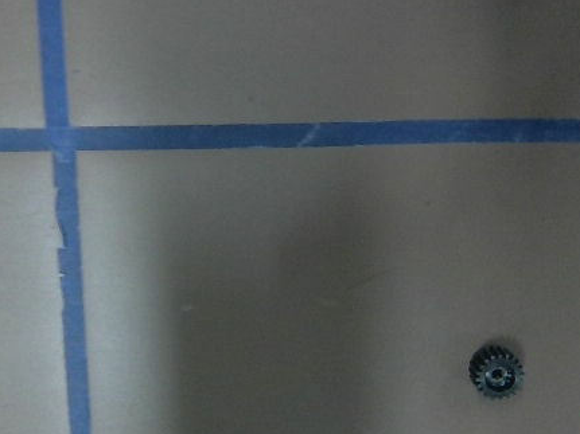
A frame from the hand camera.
Tell me the distance from the viewpoint to pixel [505, 367]. A rough figure will do. Tell me briefly.
Answer: Roughly 0.27 metres.
Tell me the distance from the viewpoint to pixel [419, 374]. A rough figure will do. Tell me briefly.
Answer: Roughly 0.28 metres.
Tell me the distance from the viewpoint to pixel [314, 101]. A rough figure will do. Tell me briefly.
Answer: Roughly 0.26 metres.
Tell me the distance from the viewpoint to pixel [131, 384]. A rough figure will do. Tell me briefly.
Answer: Roughly 0.28 metres.
Tell me the distance from the viewpoint to pixel [350, 131]. A rough figure will do. Tell me briefly.
Answer: Roughly 0.26 metres.
Tell me the distance from the viewpoint to pixel [542, 363]. A rough figure will do. Tell me briefly.
Answer: Roughly 0.28 metres.
If I'm looking through this camera, how far away is pixel [120, 10]? A rough figure will do. Tell me briefly.
Answer: It's 0.25 metres away.
